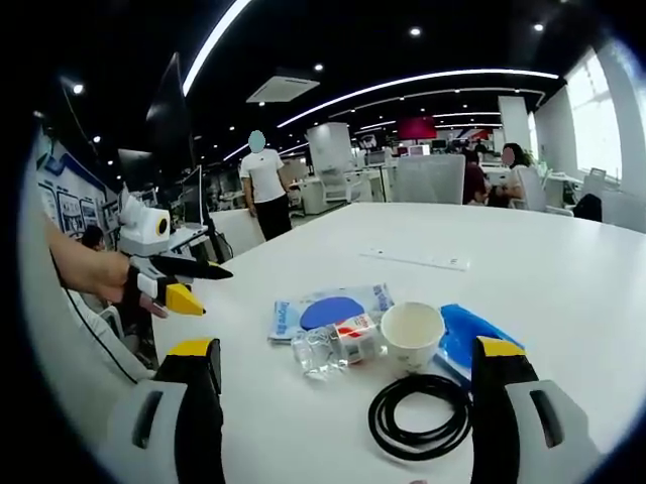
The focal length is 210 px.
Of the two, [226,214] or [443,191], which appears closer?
[443,191]

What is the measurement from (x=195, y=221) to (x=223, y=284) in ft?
1.340

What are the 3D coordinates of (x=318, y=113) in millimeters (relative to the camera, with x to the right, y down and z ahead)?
(-546, -3419, 4730)

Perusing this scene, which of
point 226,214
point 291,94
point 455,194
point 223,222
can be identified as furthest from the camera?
point 291,94

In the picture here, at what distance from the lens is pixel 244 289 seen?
20.49 inches

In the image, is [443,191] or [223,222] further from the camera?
[223,222]

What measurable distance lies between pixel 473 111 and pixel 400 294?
6.044 meters

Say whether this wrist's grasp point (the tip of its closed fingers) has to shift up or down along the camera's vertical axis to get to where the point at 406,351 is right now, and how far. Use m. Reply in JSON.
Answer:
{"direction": "down", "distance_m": 0.055}

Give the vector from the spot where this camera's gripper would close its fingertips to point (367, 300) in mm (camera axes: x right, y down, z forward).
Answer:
(43, 50, 271)

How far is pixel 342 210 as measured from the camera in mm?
1176

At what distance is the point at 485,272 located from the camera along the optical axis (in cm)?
39.5

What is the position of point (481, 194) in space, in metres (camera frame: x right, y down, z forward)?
(1.304, -0.478, 1.611)

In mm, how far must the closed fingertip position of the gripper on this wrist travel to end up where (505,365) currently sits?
90

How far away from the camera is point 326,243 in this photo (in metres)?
0.732

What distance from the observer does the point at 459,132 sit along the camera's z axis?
15.144ft

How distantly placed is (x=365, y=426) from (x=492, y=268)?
0.419 metres

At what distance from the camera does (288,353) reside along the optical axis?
0.305m

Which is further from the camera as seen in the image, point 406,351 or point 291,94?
point 291,94

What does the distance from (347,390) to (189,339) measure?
355 mm

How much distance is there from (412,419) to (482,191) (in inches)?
79.56

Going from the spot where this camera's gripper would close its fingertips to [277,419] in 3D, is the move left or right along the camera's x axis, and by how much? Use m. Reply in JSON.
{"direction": "left", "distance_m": 0.090}

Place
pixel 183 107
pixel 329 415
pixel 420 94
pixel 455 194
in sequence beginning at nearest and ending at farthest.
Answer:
pixel 329 415 → pixel 183 107 → pixel 455 194 → pixel 420 94

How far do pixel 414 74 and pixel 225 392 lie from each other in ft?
14.274

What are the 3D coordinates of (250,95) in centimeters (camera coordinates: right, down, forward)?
(-139.8, -237.8, 253.5)

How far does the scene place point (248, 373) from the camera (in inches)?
10.58

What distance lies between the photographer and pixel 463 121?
173.15 inches

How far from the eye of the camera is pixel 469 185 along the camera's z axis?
5.356 feet
